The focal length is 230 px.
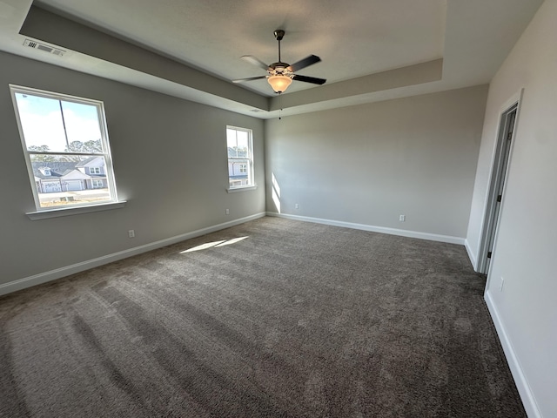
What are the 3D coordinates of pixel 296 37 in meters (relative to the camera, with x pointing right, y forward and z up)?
(0.22, 2.79, 2.09)

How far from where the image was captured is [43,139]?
2.85 meters

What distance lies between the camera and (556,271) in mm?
1277

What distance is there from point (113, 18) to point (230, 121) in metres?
2.89

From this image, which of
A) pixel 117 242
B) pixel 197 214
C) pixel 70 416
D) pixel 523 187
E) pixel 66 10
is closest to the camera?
pixel 70 416

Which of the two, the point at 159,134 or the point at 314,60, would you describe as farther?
the point at 159,134

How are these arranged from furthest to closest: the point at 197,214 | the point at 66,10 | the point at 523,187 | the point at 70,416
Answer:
the point at 197,214
the point at 66,10
the point at 523,187
the point at 70,416

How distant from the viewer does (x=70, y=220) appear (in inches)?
123

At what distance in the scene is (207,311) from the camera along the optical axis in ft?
7.79

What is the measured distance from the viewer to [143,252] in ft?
13.0

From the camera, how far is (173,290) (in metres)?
2.77

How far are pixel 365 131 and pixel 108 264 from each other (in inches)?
205

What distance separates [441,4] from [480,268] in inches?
123

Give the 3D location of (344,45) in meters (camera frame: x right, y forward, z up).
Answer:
(0.85, 2.98, 2.12)

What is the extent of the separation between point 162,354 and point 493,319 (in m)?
2.97

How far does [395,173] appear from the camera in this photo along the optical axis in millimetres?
4609

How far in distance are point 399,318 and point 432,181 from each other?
3078mm

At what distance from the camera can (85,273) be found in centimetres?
320

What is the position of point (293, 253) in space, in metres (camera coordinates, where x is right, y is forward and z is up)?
(0.26, 3.84, -0.75)

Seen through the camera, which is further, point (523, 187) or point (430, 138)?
point (430, 138)

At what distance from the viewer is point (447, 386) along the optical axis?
1.54 metres

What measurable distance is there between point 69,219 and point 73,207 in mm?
166

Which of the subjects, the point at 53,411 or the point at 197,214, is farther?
the point at 197,214
